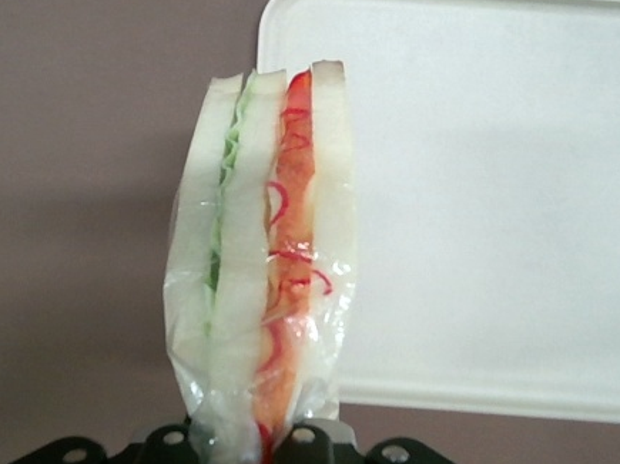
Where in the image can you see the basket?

Not found

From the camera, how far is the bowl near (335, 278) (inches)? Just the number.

Not found

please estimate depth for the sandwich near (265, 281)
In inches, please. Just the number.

5.2

